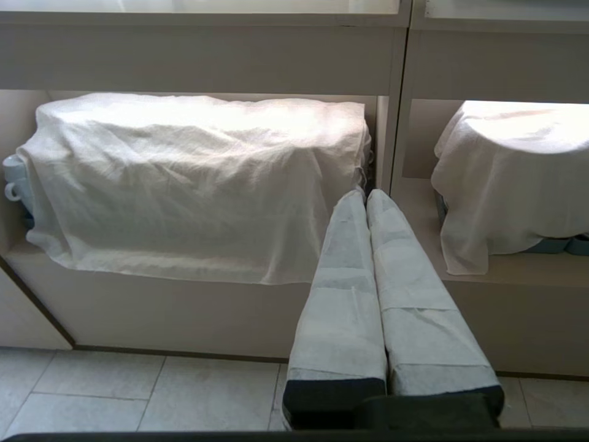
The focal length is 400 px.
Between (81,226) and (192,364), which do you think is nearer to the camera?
(81,226)

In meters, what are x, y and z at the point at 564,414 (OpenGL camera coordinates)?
(0.699, -0.502, -0.960)

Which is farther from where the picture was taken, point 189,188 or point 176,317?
point 176,317

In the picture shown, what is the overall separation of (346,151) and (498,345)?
614 mm

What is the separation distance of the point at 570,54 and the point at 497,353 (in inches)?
29.45

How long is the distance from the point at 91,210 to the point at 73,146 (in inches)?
5.48

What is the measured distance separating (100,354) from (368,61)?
1.11 meters

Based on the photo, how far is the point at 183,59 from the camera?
552 mm

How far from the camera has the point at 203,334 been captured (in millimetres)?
1061

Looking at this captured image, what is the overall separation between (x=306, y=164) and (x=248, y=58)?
0.28m

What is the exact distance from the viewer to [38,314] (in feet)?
3.50

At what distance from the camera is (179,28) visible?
1.717 ft

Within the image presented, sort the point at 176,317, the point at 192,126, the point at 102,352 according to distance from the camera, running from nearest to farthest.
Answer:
the point at 192,126
the point at 176,317
the point at 102,352

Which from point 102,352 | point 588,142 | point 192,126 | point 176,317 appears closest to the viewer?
point 588,142

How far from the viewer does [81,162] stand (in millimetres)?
881

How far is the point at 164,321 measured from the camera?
1040mm

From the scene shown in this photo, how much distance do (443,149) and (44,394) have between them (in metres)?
1.21

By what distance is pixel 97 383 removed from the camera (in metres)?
1.14

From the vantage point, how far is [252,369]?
1119mm

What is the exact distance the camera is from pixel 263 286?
88.6 centimetres

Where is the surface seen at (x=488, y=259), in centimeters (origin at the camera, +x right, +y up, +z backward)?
(41.5, -8.2, -82.0)

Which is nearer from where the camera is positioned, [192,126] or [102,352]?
[192,126]

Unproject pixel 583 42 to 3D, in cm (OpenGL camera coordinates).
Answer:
(35.1, 21.8, -45.6)
